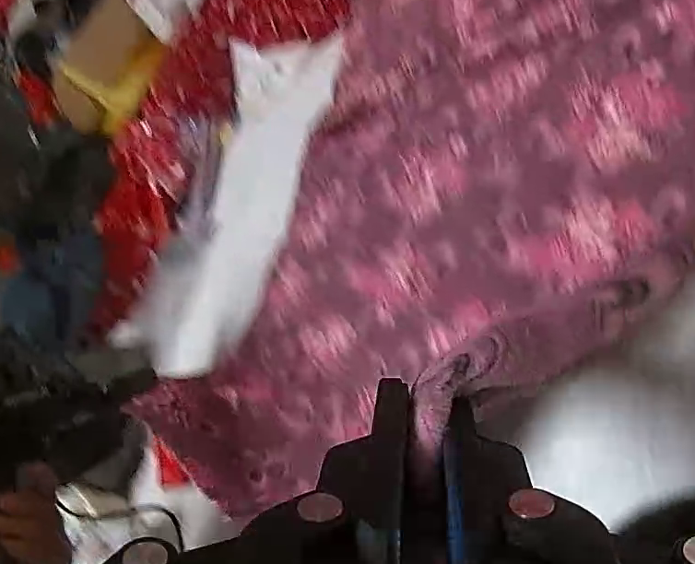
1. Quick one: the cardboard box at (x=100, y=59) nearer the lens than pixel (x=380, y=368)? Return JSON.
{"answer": false}
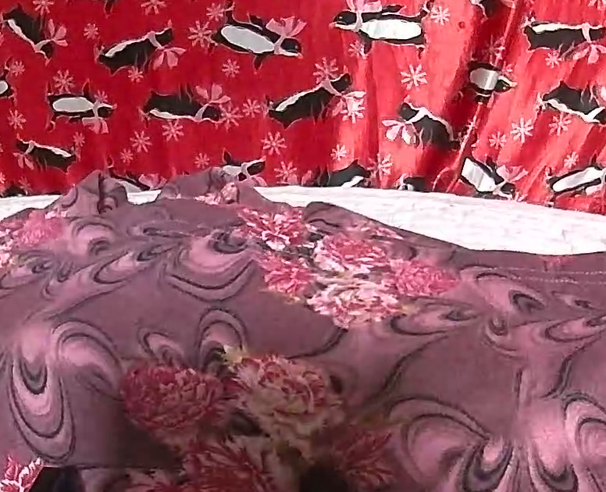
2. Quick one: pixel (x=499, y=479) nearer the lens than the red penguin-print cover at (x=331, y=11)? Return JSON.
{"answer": true}
